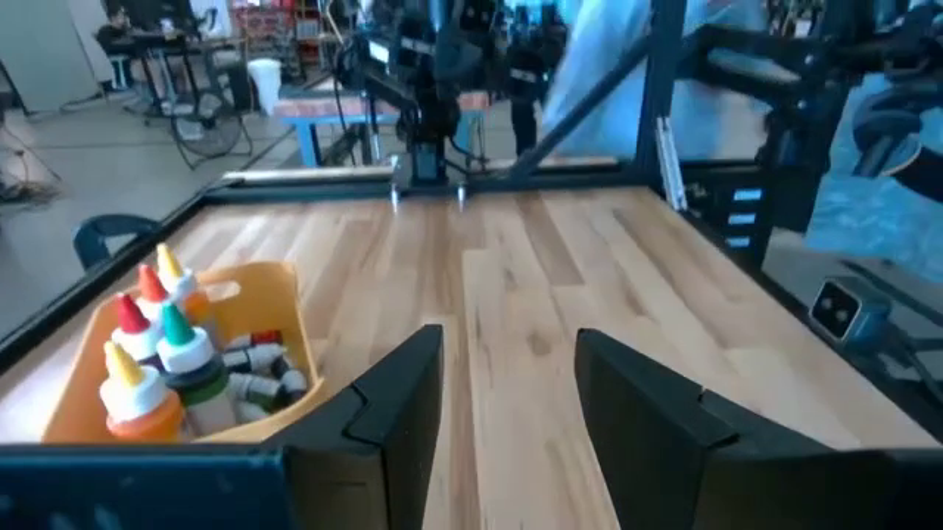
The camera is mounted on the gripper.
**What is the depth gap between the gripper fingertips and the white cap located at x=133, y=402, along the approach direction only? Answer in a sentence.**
The remaining forward travel before the fingers are even with the white cap located at x=133, y=402 is 114 mm.

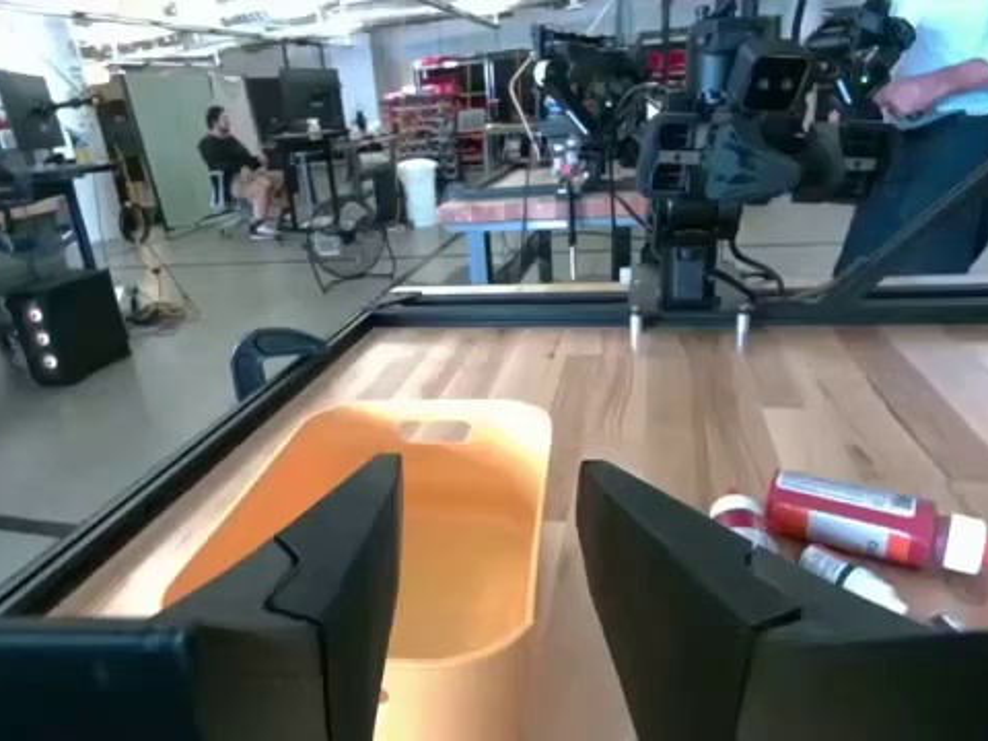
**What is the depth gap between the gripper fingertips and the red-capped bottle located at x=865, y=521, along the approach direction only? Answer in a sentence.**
The remaining forward travel before the fingers are even with the red-capped bottle located at x=865, y=521 is 201 mm.

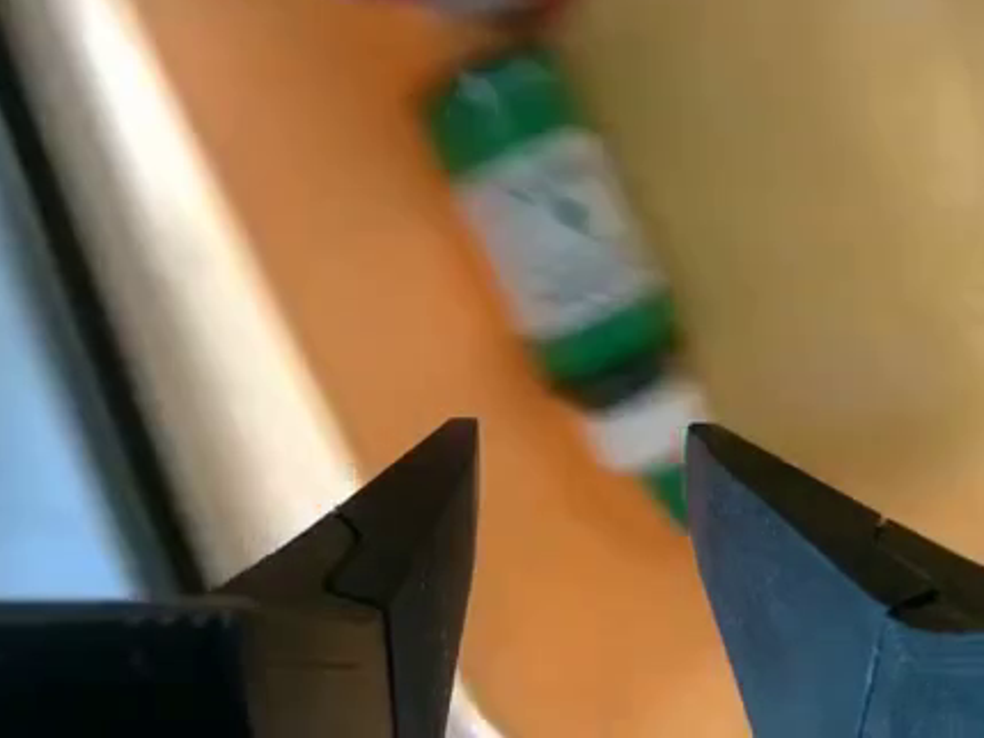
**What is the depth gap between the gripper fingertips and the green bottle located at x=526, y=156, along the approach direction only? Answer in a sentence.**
The remaining forward travel before the fingers are even with the green bottle located at x=526, y=156 is 70 mm.

